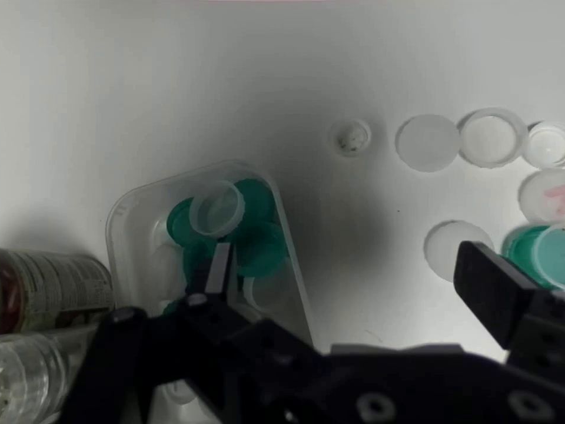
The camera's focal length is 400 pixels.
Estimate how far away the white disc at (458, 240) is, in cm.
26.0
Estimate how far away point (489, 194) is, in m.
0.270
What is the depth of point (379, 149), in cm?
29.0
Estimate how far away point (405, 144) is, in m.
0.284
